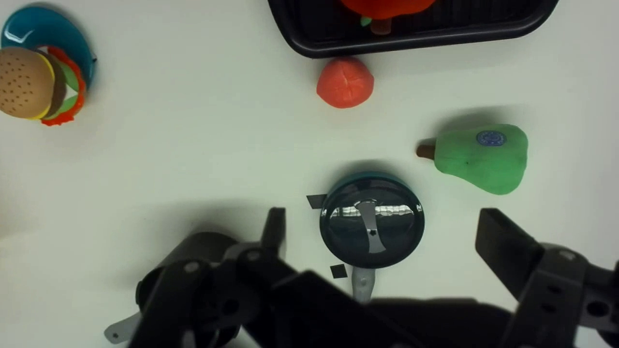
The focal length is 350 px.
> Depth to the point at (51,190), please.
17.0 inches.
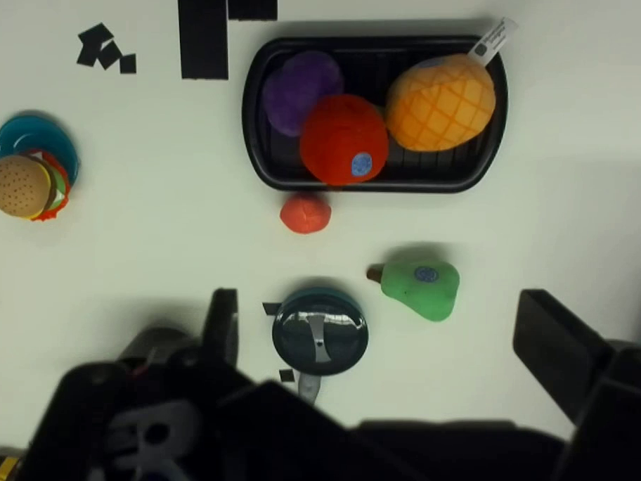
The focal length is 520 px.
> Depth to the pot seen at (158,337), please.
23.9 inches.
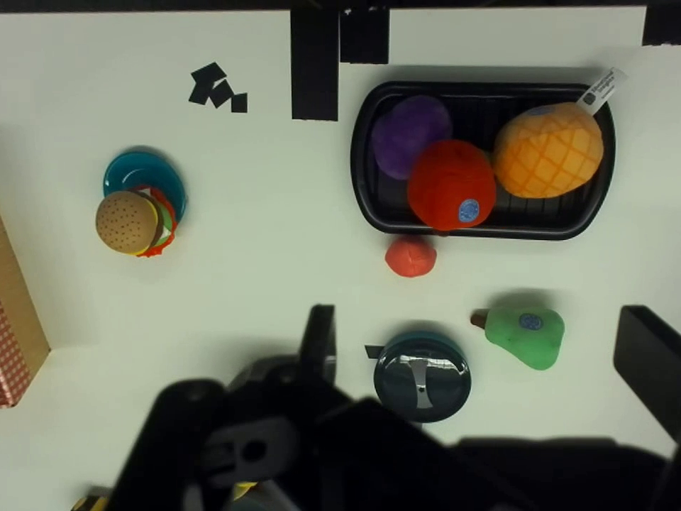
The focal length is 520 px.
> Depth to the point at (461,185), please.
17.3 inches.
